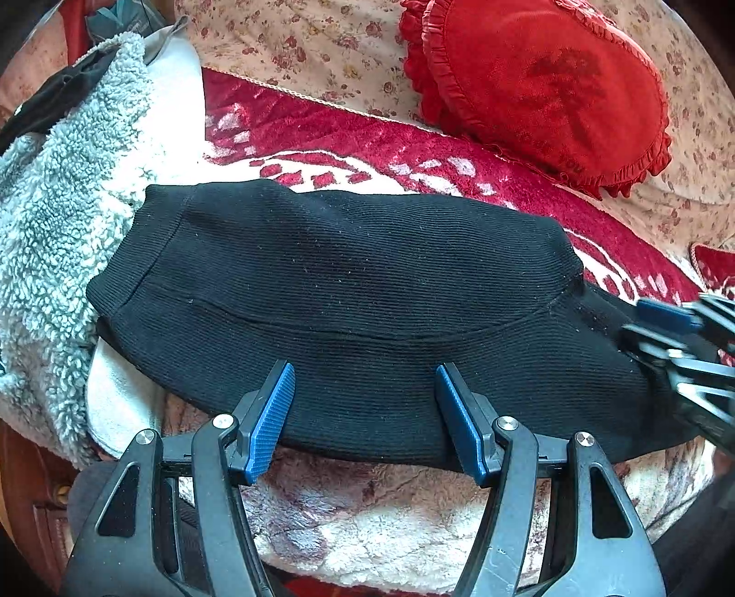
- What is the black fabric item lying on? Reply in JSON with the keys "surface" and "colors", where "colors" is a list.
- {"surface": "soft patterned blanket", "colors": ["dark red", "white", "beige"]}
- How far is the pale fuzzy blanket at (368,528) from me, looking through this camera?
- 4.5 inches.
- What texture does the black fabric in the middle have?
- Fine ribbed lines
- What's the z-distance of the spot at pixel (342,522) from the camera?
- Roughly 4.5 inches from the viewpoint.
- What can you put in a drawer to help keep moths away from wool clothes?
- Cedar blocks or lavender sachets
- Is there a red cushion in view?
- Yes, there is a red cushion near the top right.
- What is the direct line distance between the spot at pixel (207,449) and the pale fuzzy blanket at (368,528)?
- Estimated: 4.2 inches.
